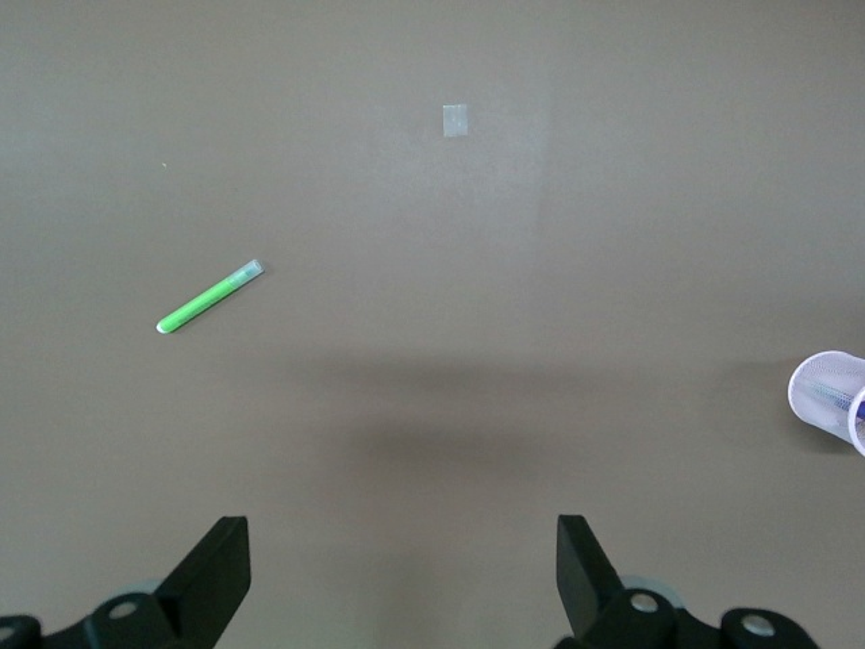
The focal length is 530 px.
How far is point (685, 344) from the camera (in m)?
0.539
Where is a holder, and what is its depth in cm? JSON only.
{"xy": [831, 396], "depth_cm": 49.4}
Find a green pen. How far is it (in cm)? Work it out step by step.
Pixel: (210, 299)
Edge pixels: (158, 331), (261, 264)
Span in the image = sqrt((261 - 158)**2 + (331 - 264)**2) = 123 px
Real span ~ 13.5 cm
Depth = focal length * real span / span in the image = 530 * 13.5 / 123 = 58.2 cm
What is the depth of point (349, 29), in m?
0.509
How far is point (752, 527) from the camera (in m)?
0.566
